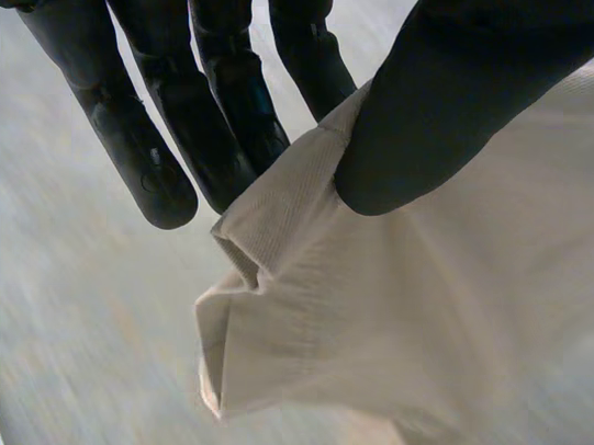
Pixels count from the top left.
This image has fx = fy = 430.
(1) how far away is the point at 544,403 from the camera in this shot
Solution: 25.7 inches.
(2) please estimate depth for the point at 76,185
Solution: 29.2 inches.
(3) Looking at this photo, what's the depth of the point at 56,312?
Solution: 26.4 inches.
